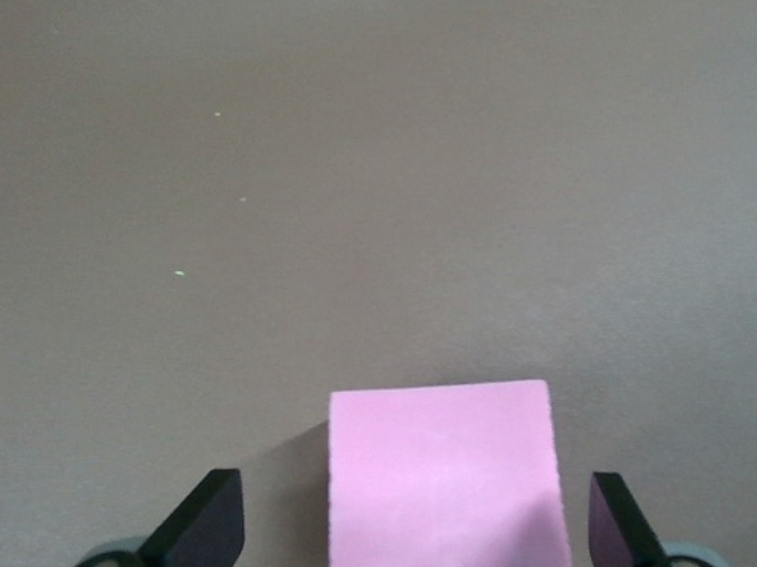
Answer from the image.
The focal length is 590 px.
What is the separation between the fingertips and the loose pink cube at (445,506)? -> I estimate 15 mm.
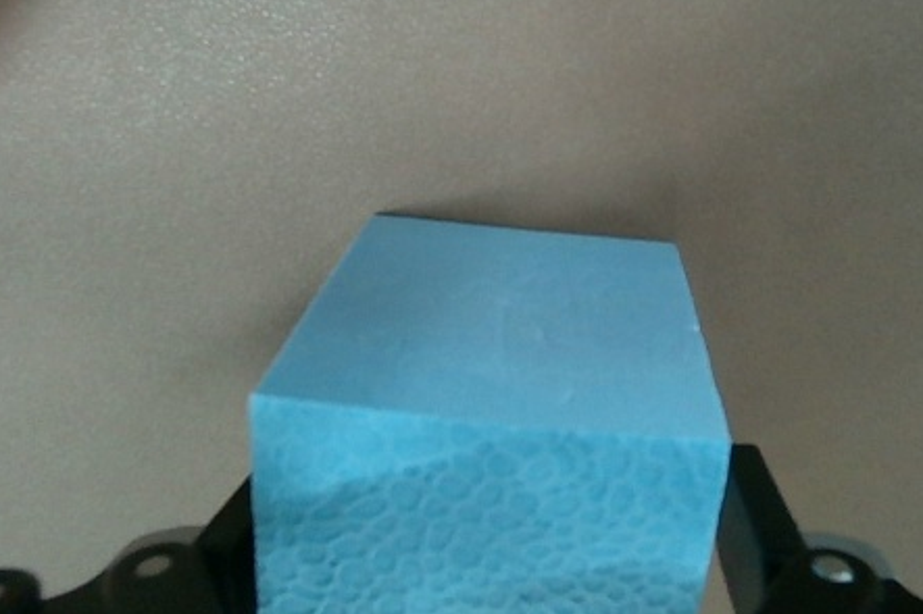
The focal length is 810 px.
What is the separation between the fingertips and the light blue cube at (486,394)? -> I estimate 73 mm.
